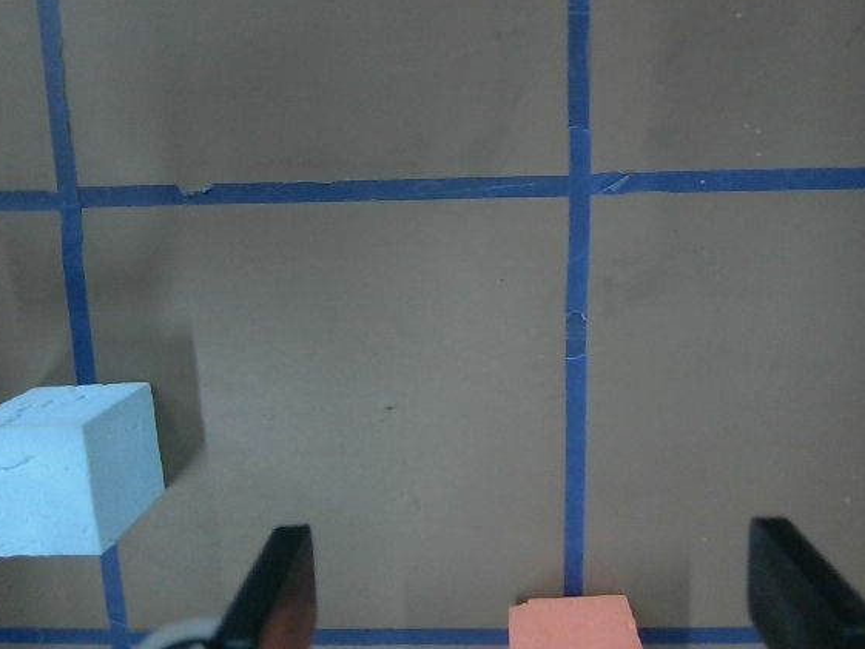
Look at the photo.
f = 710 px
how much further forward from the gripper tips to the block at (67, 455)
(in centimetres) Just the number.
13.2

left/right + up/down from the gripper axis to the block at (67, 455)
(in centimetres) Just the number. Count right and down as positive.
-18.0, 2.7

